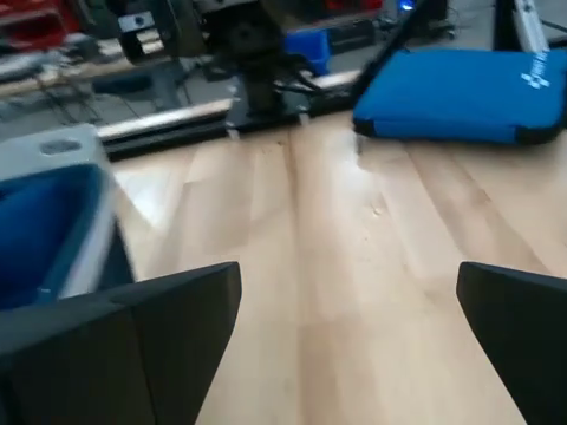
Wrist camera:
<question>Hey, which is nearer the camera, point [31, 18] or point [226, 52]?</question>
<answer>point [226, 52]</answer>
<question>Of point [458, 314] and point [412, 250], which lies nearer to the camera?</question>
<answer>point [458, 314]</answer>
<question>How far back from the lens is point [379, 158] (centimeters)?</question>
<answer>approximately 44.1 cm</answer>
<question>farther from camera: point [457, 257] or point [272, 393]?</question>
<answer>point [457, 257]</answer>
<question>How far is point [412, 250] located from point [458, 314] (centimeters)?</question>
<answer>approximately 7.2 cm</answer>
